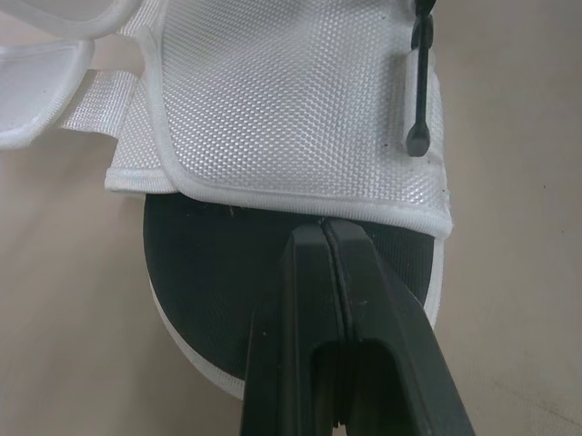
> Which is at a greater distance from the camera, the point at (486, 299) or the point at (145, 128)?
point at (145, 128)
> For this image, determine the depth of the black sole near (199, 272). Give it in mm. Just the number.
105
> Tell me how far into the scene the point at (312, 44) sits, measured from the camera. Give it in mm. Just the number.
106
> how far between the black sole near (199, 272) and the point at (148, 23)
Give it in mm. Just the number.
96
